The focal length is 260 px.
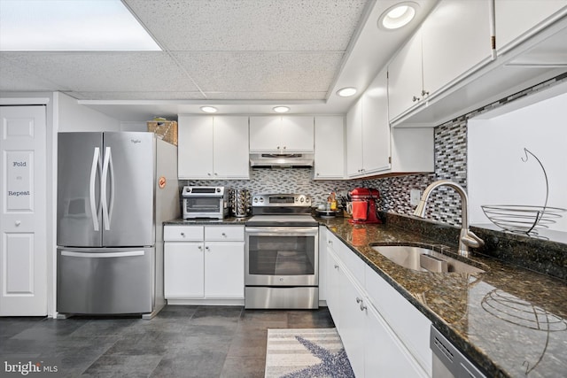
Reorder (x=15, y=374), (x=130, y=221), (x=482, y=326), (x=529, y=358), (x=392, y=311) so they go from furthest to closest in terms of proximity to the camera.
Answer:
(x=130, y=221), (x=15, y=374), (x=392, y=311), (x=482, y=326), (x=529, y=358)

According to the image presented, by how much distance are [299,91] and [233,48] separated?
0.90 meters

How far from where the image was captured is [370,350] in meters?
1.17

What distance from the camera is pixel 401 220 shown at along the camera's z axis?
2188 mm

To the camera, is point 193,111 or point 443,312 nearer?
point 443,312

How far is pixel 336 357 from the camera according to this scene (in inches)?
70.9

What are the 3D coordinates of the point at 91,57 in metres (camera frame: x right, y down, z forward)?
(-1.41, -0.97, 1.88)

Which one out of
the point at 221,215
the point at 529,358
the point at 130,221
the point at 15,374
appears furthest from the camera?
the point at 221,215

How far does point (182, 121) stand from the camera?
2.97 meters

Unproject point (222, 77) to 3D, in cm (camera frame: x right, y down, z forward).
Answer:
(-52, -95, 218)

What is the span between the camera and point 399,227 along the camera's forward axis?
2.23m

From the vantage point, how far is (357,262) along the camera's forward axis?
142cm

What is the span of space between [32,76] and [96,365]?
2.37m

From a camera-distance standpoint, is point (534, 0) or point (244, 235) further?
point (244, 235)

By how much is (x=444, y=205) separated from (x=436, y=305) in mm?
1214

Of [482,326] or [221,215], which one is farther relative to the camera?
[221,215]

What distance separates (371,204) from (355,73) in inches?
49.8

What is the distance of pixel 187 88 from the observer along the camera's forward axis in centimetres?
243

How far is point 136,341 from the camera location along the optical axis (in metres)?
2.04

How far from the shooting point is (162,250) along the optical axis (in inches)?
103

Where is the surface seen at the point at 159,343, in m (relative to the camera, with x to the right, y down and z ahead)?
(-0.97, 1.22, 2.01)

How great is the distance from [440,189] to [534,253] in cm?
80

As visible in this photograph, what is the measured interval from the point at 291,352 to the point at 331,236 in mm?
926
